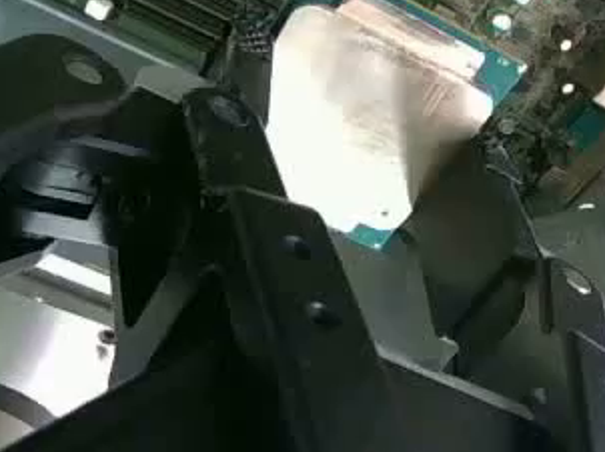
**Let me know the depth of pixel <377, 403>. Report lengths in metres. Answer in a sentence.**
Pixel <377, 403> has a depth from the camera of 0.073 metres.

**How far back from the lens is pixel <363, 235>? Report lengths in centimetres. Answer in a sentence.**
From where the picture was taken, pixel <363, 235> is about 15.7 centimetres away.

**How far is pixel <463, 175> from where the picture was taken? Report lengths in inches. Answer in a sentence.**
Pixel <463, 175> sits 5.7 inches from the camera.

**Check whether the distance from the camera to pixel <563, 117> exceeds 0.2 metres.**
yep

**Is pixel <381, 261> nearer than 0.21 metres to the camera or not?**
nope

